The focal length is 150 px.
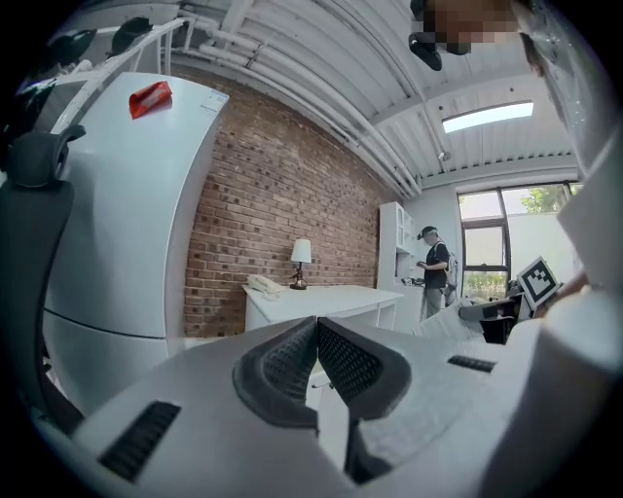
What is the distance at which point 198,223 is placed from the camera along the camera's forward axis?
30.57 inches

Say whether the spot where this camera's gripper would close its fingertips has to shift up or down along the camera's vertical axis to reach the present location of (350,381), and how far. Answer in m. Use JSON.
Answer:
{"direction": "down", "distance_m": 0.021}

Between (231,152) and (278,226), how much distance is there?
2.197 feet

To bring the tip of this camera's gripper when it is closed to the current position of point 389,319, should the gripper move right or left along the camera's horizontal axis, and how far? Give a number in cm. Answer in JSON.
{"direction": "right", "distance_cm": 66.5}

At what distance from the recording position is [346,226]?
1613mm

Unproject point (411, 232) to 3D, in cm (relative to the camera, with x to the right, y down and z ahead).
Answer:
(167.2, -24.0, 222.0)

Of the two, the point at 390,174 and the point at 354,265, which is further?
the point at 390,174

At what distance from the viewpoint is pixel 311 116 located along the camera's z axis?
4.360ft

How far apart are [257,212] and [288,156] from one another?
0.612 meters

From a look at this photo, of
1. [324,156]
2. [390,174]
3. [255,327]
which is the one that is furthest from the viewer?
[390,174]

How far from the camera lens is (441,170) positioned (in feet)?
6.999

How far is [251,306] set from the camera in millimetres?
759

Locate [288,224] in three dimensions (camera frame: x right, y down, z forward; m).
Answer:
(-0.196, -0.186, 1.175)

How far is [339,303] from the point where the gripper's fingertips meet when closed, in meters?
0.736

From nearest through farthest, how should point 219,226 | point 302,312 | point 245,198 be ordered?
point 302,312, point 219,226, point 245,198

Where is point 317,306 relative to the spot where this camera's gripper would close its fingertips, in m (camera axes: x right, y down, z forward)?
(0.017, 0.240, 0.577)

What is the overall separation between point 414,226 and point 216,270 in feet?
9.780

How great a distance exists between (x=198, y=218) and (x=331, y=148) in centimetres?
154.4

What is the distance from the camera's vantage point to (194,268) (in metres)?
0.757

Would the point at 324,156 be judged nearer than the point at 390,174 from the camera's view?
Yes

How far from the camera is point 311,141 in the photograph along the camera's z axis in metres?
1.346

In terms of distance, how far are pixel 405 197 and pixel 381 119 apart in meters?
1.917

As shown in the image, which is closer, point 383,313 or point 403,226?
point 383,313

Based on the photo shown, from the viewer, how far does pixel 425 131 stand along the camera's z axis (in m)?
1.450

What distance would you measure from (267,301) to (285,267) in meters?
0.487

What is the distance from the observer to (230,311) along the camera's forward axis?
0.874m

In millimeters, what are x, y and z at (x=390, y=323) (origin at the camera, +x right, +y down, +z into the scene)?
(684, 672, 1116)
